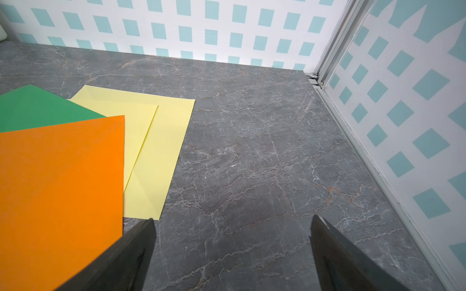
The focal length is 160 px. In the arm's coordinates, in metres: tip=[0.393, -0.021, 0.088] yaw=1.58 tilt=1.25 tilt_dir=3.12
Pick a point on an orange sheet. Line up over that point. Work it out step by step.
Orange sheet: pixel (62, 181)
Going straight down, the gripper lands at: (221, 262)
Error right in the picture: about -0.175 m
Error up in the picture: about 0.063 m
Picture right, in the arm's axes = (cos(yaw), sin(yaw)) = (cos(1.58), sin(1.58)) = (-0.009, 1.000)
Picture up, in the arm's axes = (-sin(yaw), cos(yaw)) = (-1.000, -0.009)
Move = error right * picture right + error up * picture up = -0.175 * (-0.009, 1.000) + 0.063 * (-1.000, -0.009) = (-0.061, -0.176) m
Goal = tip + move = (0.393, -0.021) + (-0.061, -0.176) = (0.332, -0.197) m
Distance to move = sqrt((-0.061)^2 + (-0.176)^2) = 0.186 m
Lined up already (within 0.02 m)? 0.186 >= 0.02, so no
